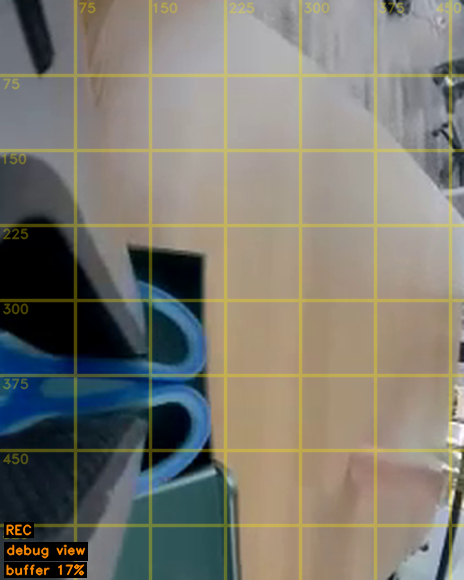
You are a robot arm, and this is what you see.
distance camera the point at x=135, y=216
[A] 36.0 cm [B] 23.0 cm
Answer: B
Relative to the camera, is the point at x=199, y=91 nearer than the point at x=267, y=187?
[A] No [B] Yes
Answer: B
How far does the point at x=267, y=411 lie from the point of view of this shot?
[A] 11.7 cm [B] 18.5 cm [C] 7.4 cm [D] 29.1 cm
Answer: D
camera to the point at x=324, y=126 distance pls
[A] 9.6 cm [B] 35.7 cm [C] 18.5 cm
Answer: B
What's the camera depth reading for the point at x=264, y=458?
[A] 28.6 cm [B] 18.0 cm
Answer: A
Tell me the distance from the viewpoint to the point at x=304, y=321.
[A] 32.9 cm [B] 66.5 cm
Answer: A
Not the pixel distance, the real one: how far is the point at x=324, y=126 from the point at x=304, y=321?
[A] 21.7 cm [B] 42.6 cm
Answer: A
